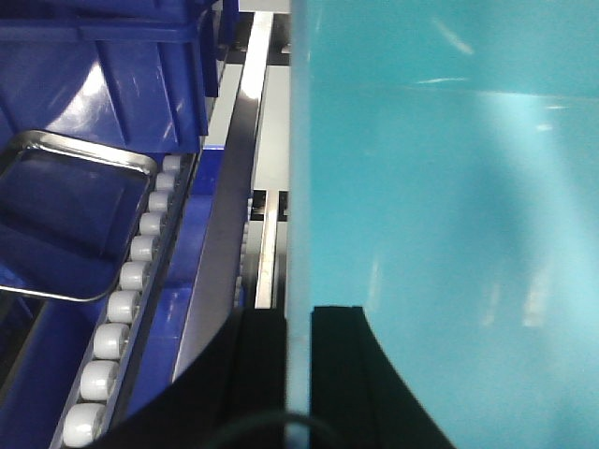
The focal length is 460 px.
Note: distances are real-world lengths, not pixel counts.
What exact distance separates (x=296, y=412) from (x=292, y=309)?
0.177 ft

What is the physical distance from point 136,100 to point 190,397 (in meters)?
0.500

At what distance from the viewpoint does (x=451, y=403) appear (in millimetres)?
190

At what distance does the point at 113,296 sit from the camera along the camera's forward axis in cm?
44.4

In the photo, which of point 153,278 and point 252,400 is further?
point 153,278

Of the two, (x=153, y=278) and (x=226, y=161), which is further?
(x=226, y=161)

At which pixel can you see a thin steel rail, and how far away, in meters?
(239, 151), 0.586 meters

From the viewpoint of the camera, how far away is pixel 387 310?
19.8 centimetres

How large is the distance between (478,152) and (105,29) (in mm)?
381

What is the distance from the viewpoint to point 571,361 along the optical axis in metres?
0.194

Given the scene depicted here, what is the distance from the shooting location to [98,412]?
1.201 feet

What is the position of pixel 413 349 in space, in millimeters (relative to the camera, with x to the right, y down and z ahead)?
(52, 60, 194)

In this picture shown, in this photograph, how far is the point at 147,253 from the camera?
0.477m

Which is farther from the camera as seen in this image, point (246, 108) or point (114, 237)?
point (246, 108)

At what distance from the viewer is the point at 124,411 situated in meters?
0.376

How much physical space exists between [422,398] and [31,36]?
0.460 meters

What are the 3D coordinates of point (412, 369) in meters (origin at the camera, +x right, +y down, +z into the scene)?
(0.051, 0.068, 0.194)

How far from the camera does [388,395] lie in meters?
0.080
